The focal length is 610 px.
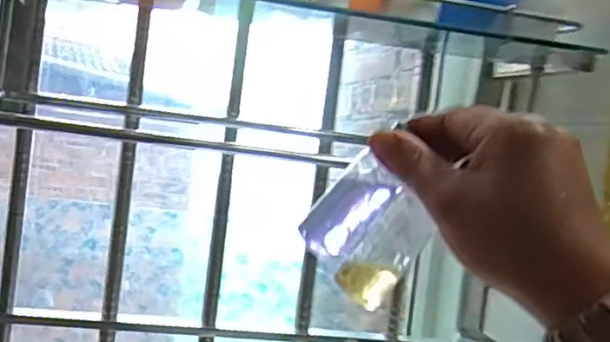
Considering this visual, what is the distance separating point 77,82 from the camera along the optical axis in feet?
2.289

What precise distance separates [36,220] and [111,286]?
0.144m

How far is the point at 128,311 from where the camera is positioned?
72.5cm

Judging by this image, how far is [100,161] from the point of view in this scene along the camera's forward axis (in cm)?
71.1

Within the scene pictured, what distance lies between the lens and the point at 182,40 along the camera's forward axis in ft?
2.674

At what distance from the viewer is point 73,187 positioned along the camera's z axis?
2.299 ft

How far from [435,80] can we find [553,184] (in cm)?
61.1

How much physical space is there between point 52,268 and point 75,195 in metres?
0.095

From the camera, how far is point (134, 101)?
0.635 m

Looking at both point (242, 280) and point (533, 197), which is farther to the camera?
point (242, 280)

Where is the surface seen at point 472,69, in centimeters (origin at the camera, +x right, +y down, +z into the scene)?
(20.6, -13.1, 83.9)

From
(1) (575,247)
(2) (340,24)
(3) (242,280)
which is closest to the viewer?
(1) (575,247)

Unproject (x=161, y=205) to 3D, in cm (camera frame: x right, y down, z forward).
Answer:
(-18.1, 4.3, 74.2)

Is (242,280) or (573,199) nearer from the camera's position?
(573,199)

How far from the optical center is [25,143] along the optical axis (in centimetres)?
59.2

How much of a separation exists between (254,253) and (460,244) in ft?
1.725

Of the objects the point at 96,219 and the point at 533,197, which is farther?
the point at 96,219

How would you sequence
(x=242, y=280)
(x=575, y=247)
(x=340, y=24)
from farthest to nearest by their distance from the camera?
(x=242, y=280) → (x=340, y=24) → (x=575, y=247)

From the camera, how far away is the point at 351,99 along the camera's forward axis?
1.164 m

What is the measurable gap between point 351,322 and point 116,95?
0.425m

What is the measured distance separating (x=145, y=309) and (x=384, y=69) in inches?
23.79

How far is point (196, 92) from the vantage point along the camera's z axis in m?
0.830

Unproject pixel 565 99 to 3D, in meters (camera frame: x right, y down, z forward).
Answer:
(0.291, -0.083, 0.779)
